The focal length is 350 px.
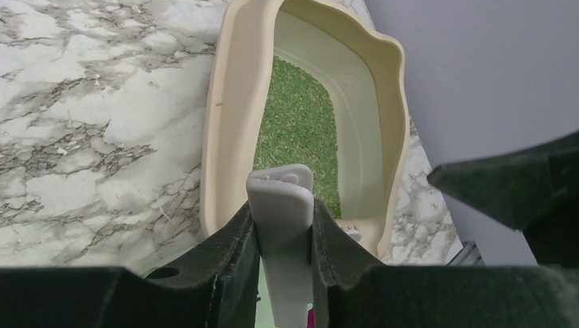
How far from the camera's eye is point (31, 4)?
1.231ft

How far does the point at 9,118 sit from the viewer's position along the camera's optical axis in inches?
13.33

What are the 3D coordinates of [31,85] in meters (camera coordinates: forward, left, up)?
(0.357, 0.259, 0.079)

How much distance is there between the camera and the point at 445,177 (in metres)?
0.199

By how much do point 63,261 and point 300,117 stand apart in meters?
0.350

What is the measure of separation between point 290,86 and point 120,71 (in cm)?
24.2

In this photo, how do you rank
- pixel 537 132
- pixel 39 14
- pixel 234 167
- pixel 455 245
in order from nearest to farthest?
pixel 234 167 → pixel 39 14 → pixel 537 132 → pixel 455 245

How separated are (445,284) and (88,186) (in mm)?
399

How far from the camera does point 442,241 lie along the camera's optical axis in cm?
71.3

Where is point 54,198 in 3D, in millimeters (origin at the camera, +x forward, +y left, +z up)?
(344, 228, -33)

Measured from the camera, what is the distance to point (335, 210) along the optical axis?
1.786 ft

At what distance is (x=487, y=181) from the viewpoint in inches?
7.70

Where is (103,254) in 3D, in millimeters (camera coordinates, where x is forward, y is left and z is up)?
(356, 187, -91)

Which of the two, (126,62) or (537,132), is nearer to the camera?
(126,62)

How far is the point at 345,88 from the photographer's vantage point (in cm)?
59.9

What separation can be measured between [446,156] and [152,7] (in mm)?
639

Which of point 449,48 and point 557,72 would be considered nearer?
point 557,72

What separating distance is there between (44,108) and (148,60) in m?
0.128

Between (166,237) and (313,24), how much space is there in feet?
1.147

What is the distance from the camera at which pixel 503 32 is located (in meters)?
0.614

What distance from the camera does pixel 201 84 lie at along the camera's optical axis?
0.472m

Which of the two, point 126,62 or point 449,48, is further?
point 449,48

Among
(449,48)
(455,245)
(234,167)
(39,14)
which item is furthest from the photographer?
(455,245)
